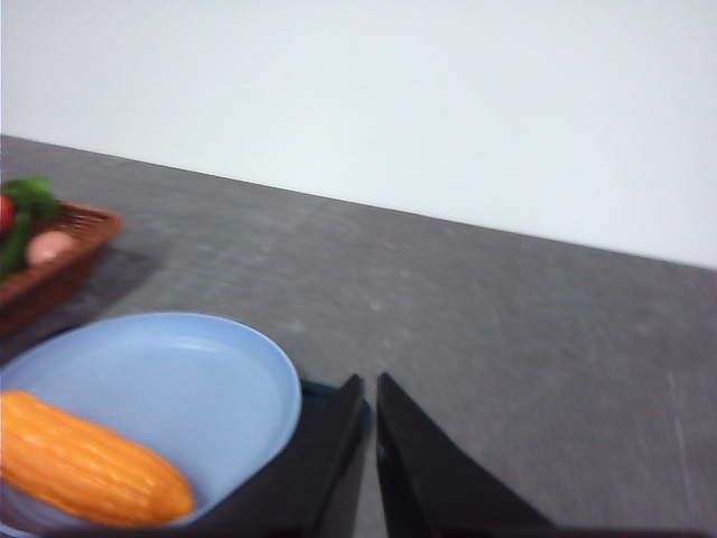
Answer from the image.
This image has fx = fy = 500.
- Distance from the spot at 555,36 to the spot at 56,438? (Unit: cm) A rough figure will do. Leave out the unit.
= 62
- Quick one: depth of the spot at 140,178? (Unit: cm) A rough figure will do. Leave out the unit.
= 75
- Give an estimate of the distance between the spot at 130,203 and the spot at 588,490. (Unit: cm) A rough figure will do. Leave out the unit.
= 61
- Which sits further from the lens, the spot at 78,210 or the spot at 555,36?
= spot at 555,36
